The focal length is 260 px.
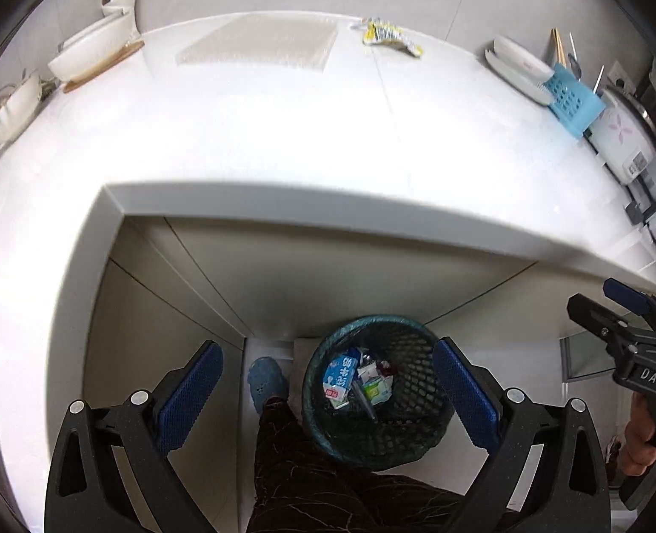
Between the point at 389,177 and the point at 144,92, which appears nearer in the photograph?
the point at 389,177

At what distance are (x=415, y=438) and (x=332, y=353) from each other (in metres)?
0.23

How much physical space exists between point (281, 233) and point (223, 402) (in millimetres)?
581

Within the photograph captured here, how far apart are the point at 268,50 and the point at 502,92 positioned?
0.38 m

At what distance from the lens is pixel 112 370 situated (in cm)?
16.7

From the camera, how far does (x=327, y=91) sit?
18.5cm

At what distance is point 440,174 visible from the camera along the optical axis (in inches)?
6.22

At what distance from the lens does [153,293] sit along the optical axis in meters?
0.25

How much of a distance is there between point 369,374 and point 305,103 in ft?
1.92

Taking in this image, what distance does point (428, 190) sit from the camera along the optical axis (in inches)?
5.88

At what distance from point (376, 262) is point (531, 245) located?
15.2 centimetres

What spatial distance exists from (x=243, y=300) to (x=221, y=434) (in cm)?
43.8

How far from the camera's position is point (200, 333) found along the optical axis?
412 mm

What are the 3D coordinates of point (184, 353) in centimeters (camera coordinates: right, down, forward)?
(-22.3, 13.4, 34.7)

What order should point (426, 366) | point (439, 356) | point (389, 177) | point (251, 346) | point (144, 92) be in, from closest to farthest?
point (439, 356), point (389, 177), point (144, 92), point (426, 366), point (251, 346)

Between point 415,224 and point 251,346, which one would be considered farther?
point 251,346

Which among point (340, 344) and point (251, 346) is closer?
point (340, 344)

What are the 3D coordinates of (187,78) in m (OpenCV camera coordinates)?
(-0.141, -0.190, 0.185)

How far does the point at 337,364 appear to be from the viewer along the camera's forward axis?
57.1 cm

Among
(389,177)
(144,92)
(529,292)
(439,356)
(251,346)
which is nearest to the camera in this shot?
(439,356)

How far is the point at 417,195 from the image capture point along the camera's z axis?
146 mm

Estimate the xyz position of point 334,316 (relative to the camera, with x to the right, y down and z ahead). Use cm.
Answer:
(1.1, 9.1, 46.8)

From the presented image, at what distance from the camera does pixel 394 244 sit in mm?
229
